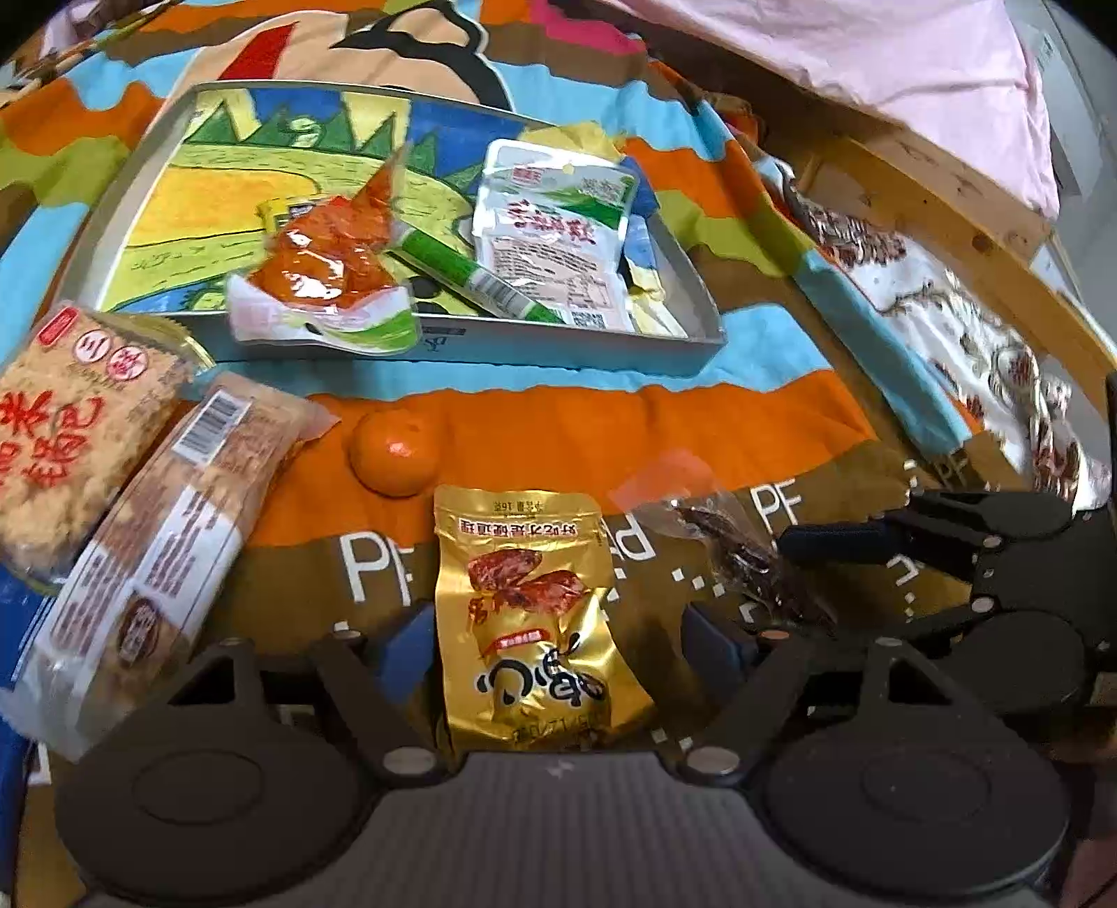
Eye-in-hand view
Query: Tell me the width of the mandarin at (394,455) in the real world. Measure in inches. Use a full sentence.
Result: A grasp on the mandarin at (394,455) requires a jaw opening of about 1.3 in.
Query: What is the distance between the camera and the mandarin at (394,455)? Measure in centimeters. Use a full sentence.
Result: In camera coordinates, the mandarin at (394,455) has a depth of 17.3 cm.
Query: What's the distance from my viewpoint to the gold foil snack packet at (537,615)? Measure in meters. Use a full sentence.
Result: The distance between the lens and the gold foil snack packet at (537,615) is 0.148 m.
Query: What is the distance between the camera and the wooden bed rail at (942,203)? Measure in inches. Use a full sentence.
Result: Measured from the camera, the wooden bed rail at (942,203) is 16.8 in away.
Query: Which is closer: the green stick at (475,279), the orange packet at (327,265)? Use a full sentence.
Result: Out of the green stick at (475,279) and the orange packet at (327,265), closest to the camera is the orange packet.
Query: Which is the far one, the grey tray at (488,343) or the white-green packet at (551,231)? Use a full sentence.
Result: Between the grey tray at (488,343) and the white-green packet at (551,231), the object deeper in the scene is the white-green packet.
